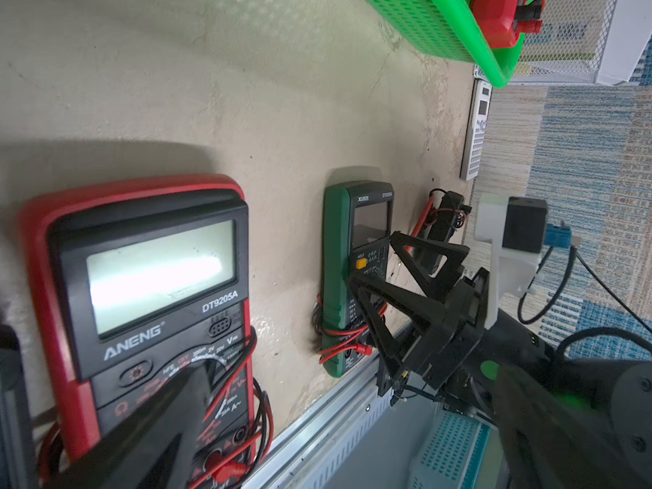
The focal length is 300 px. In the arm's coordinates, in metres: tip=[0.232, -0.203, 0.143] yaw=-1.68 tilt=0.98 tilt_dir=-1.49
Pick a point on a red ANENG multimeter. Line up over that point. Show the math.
Red ANENG multimeter: pixel (136, 255)
Going straight down, the gripper lands at: (193, 287)
Gap right in the picture ~ -0.020 m
Gap up in the picture ~ 0.024 m
Picture right, in the arm's axes = (cos(yaw), sin(yaw)) = (cos(-1.68), sin(-1.68)) = (-0.109, -0.994)
Picture up, in the arm's axes = (-sin(yaw), cos(yaw)) = (0.994, -0.109)
Move = gap right * picture right + gap up * picture up = -0.020 * (-0.109, -0.994) + 0.024 * (0.994, -0.109) = (0.026, 0.017) m
New position = tip + move = (0.232, -0.203) + (0.026, 0.017) = (0.258, -0.186) m
Length of the move = sqrt(0.026**2 + 0.017**2) = 0.031 m
Already lined up (within 0.02 m)? 0.031 >= 0.02, so no
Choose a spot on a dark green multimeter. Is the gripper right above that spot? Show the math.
Dark green multimeter: pixel (359, 202)
Going straight down, the gripper lands at: (193, 287)
Gap right in the picture ~ 0.145 m
Gap up in the picture ~ 0.005 m
Picture right, in the arm's axes = (cos(yaw), sin(yaw)) = (cos(-1.68), sin(-1.68)) = (-0.109, -0.994)
Picture up, in the arm's axes = (-sin(yaw), cos(yaw)) = (0.994, -0.109)
Move = gap right * picture right + gap up * picture up = 0.145 * (-0.109, -0.994) + 0.005 * (0.994, -0.109) = (-0.011, -0.145) m
New position = tip + move = (0.232, -0.203) + (-0.011, -0.145) = (0.221, -0.348) m
Length of the move = sqrt((-0.011)**2 + (-0.145)**2) = 0.145 m
Lined up (within 0.02 m)? 0.145 >= 0.02, so no
